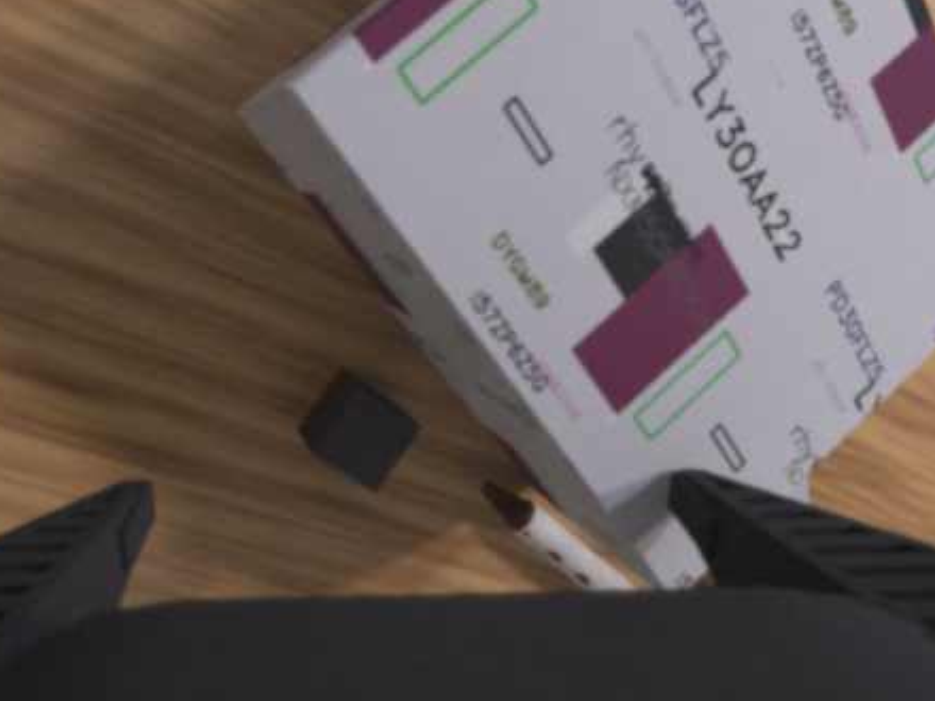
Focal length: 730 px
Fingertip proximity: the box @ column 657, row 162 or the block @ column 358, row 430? block
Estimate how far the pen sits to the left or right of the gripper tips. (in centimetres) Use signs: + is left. -4.0
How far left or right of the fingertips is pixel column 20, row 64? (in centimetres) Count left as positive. +7.4
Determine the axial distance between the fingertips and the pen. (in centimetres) 4.1
